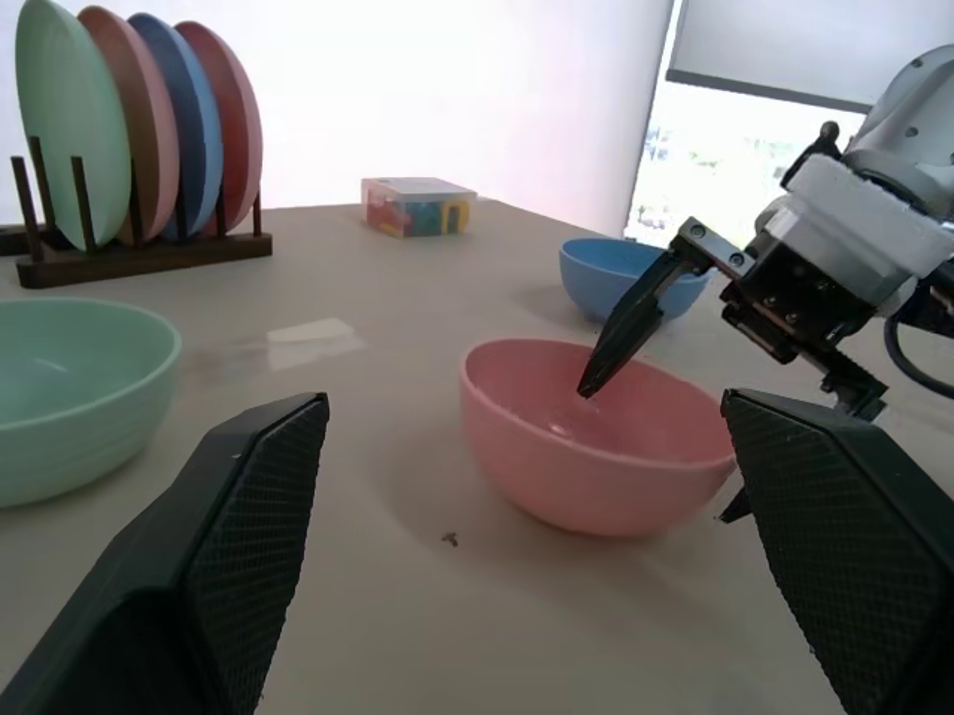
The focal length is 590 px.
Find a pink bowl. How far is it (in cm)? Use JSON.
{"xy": [589, 432], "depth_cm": 31.3}
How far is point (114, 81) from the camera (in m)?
0.465
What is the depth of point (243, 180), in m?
0.544
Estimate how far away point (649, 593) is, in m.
0.231
